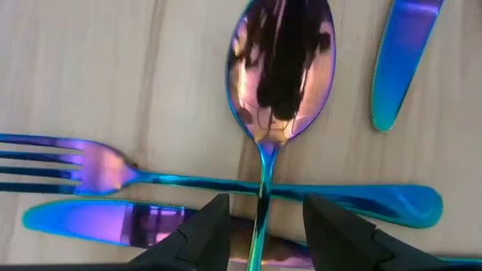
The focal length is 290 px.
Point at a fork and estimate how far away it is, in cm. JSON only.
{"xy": [101, 171], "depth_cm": 12.7}
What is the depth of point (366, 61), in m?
0.13
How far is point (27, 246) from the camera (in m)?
0.13
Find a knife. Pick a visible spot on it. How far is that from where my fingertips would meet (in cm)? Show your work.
Where the fingertips would meet: at (268, 210), depth ≈ 11.0 cm
Knife: at (414, 13), depth ≈ 12.3 cm
Ahead = object depth − fingertip depth = 12.3 − 11.0 = 1.3 cm
Right of the fingertips ≈ 6.5 cm
Down from the fingertips ≈ -8.4 cm
Total distance = √(ahead² + right² + down²) = √(1.3² + 6.5² + (-8.4)²) = 10.7 cm
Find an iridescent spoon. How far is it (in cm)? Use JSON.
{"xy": [281, 53], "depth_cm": 11.3}
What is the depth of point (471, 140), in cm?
13.4
